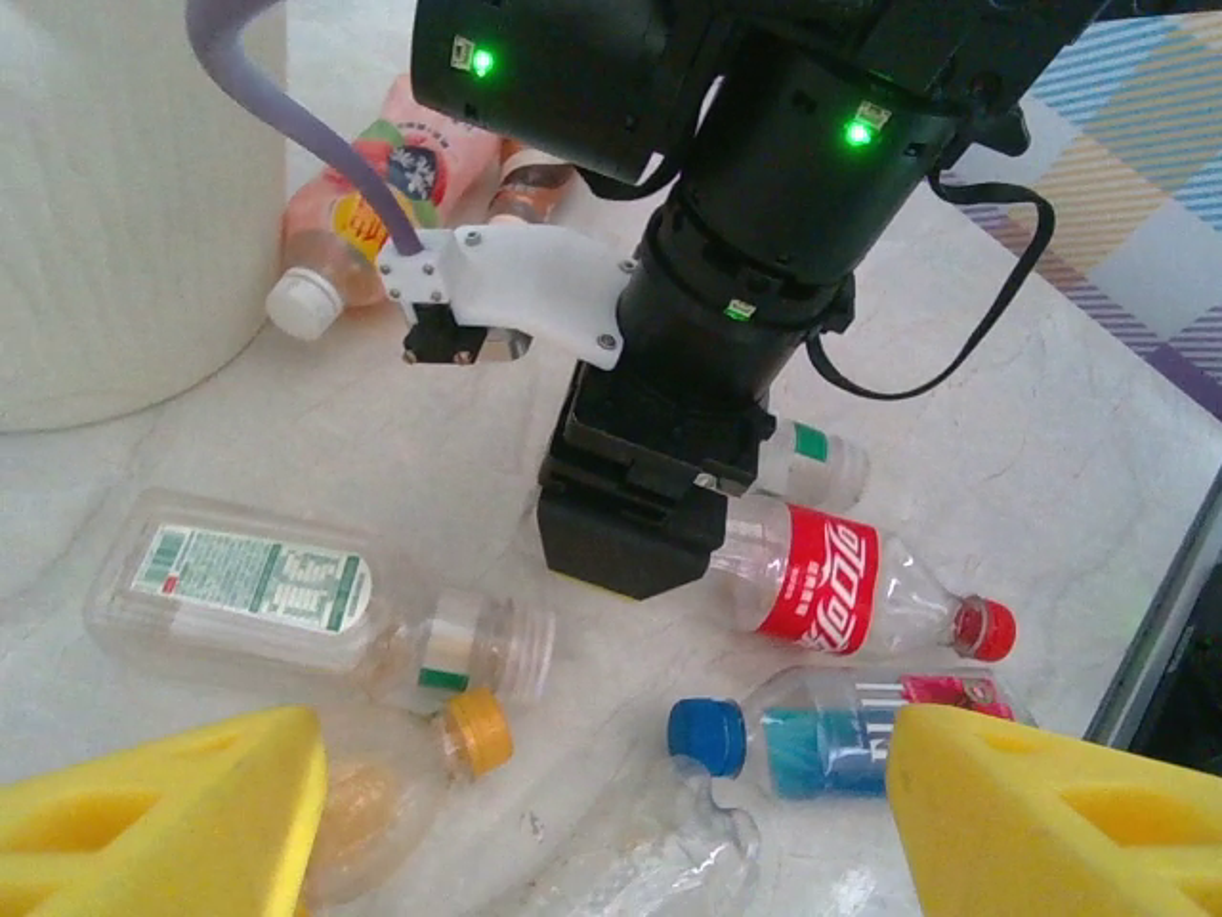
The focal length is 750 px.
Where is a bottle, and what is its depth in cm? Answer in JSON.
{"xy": [808, 736], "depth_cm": 31.0}
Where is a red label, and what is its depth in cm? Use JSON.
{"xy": [825, 602], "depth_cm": 32.9}
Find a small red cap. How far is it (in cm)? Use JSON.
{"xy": [986, 629], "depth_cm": 35.7}
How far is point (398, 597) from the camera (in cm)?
28.6
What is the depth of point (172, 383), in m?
0.345
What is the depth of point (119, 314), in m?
0.292
